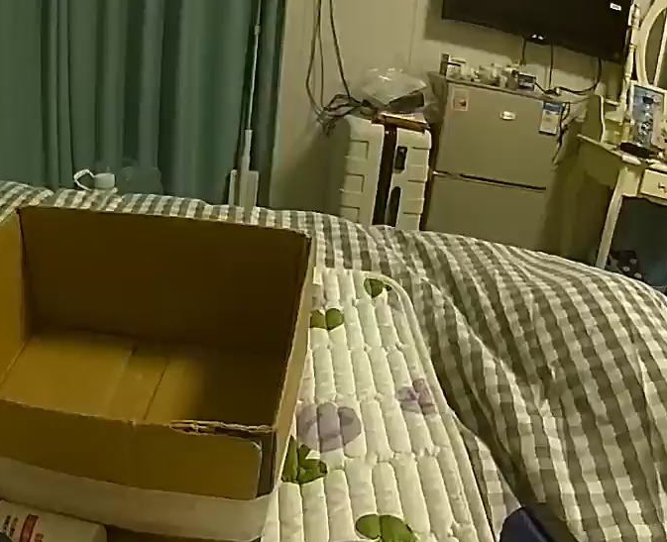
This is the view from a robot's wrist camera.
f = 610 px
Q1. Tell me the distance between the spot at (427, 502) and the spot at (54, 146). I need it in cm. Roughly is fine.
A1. 231cm.

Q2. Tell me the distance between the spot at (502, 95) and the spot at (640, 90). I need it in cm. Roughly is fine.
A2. 63cm.

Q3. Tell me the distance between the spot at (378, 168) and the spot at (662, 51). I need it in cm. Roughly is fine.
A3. 132cm.

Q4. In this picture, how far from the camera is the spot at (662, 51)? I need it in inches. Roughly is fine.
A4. 81in.

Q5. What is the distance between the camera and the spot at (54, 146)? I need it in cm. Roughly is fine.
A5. 223cm.

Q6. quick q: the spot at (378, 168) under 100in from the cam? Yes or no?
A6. Yes.

